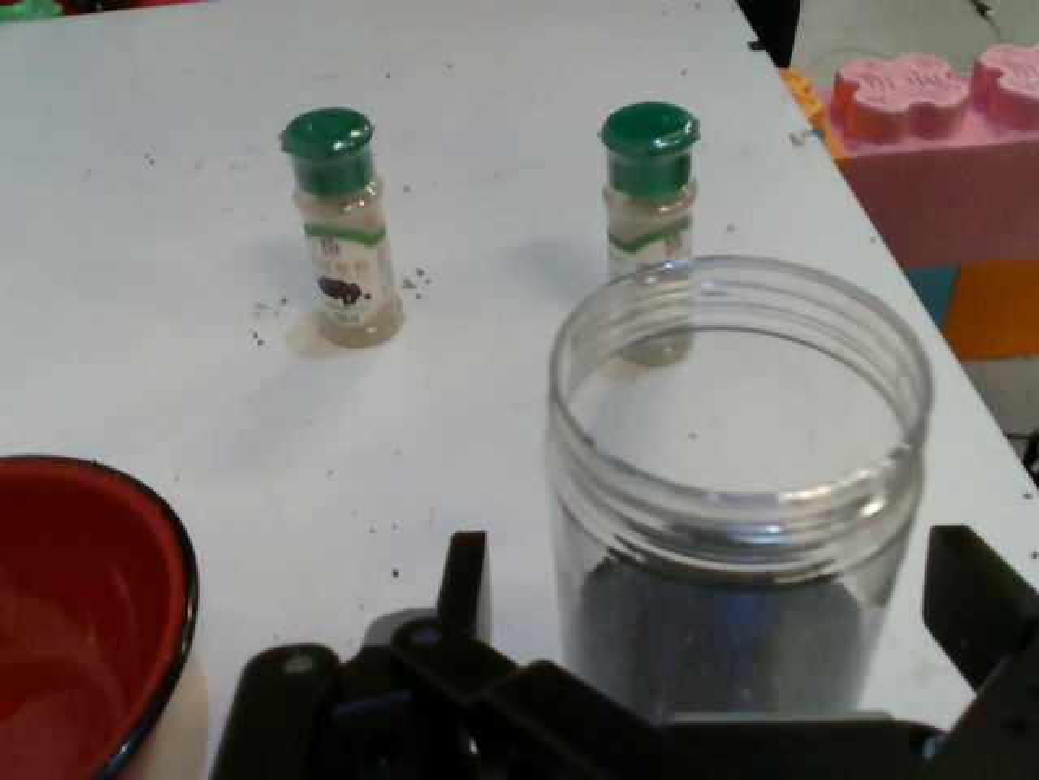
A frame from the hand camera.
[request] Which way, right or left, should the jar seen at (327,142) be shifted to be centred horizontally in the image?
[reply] right
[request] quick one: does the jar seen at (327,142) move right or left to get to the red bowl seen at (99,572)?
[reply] left
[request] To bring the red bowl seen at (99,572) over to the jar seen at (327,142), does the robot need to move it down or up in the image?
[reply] up
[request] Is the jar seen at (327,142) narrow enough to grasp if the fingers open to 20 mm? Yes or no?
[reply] No
